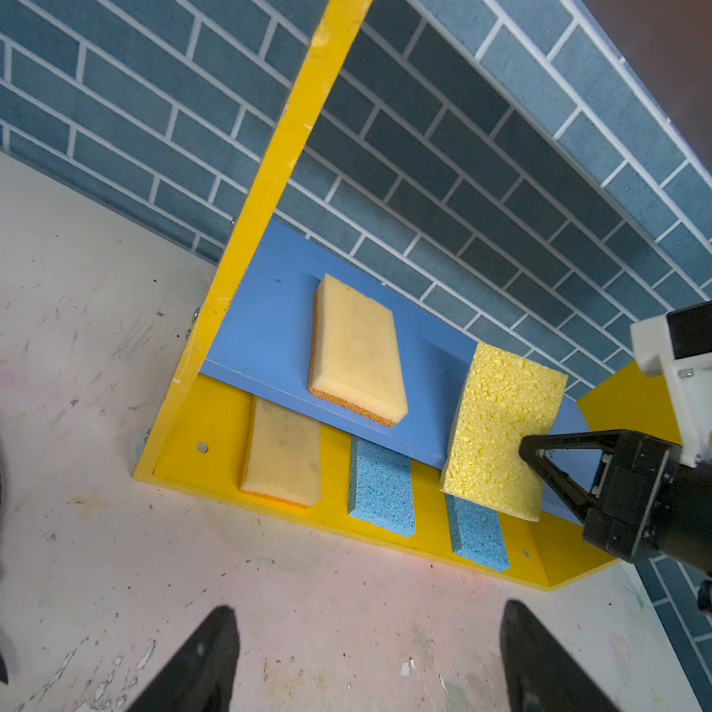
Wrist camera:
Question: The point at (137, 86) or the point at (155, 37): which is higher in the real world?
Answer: The point at (155, 37)

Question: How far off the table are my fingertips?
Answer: 23.8 cm

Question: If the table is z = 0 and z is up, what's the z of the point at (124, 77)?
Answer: 12.4 cm

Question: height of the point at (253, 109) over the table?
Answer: 17.3 cm

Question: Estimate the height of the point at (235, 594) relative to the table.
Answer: 0.0 cm

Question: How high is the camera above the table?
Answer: 32.3 cm

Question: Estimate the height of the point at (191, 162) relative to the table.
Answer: 8.5 cm

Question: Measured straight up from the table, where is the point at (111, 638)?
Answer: 0.0 cm

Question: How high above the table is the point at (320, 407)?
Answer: 14.4 cm

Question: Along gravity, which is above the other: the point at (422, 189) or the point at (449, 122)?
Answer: The point at (449, 122)

